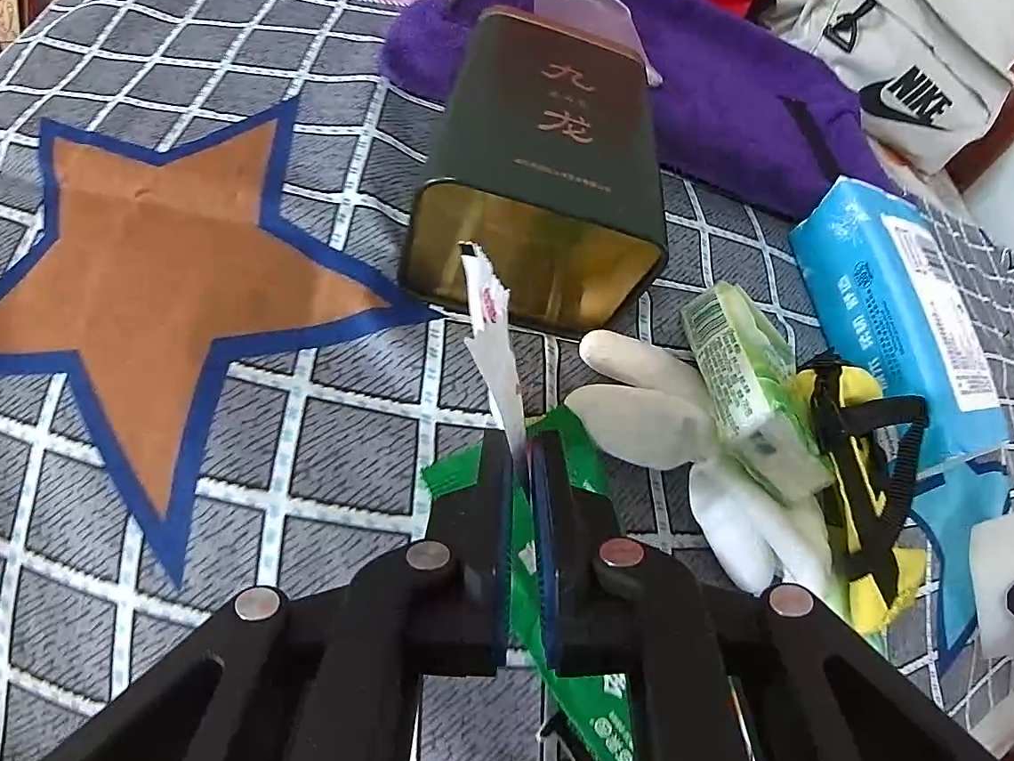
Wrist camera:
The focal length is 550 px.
Cropping slivers off the image's upper edge, which object is lost sooner, the white glove or the green wrapper?
the white glove
If the hand sits mid-frame, which side of it, right or left, has more room to spare because of the checked cloth @ (259,44)?
right
